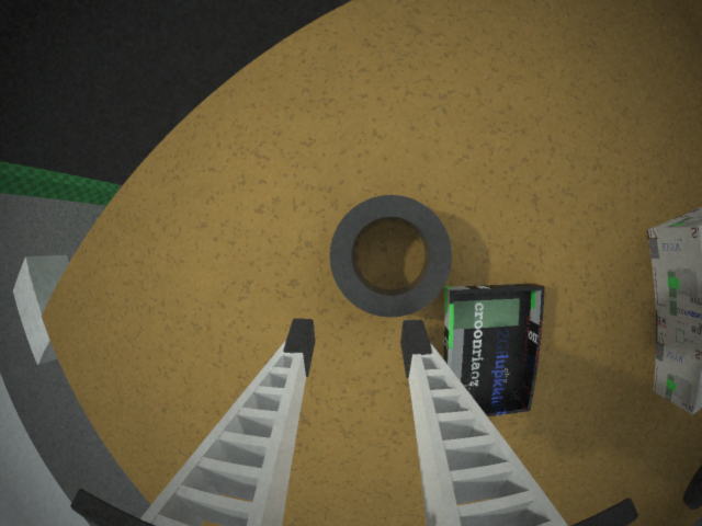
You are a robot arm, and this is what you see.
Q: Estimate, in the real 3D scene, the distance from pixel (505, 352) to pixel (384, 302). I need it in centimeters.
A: 6.9 centimetres
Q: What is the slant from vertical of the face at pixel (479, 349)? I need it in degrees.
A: 90 degrees
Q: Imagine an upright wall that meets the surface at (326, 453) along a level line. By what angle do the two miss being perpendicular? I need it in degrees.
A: 0 degrees
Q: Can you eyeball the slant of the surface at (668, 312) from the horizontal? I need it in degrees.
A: 90 degrees
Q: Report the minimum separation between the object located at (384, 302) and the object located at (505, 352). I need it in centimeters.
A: 0.4 centimetres
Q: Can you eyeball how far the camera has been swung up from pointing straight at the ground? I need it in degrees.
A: 8 degrees
